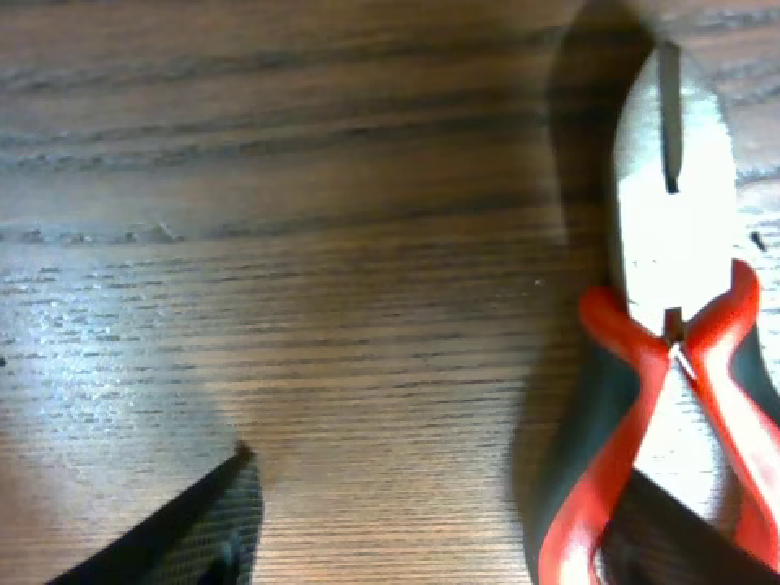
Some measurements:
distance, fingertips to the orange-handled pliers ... 2.1 in
